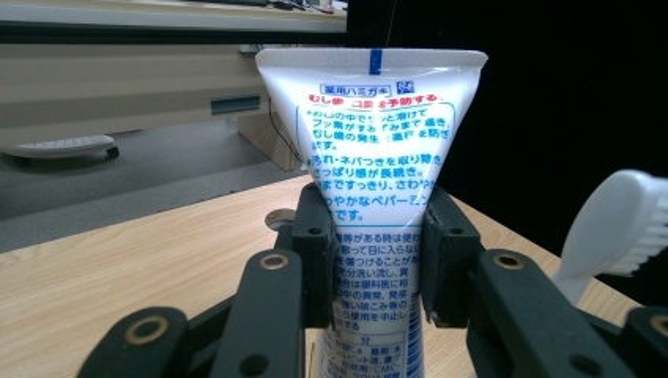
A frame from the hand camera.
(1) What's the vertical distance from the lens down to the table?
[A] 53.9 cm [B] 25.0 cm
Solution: [B]
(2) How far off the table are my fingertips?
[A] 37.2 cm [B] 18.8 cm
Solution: [B]
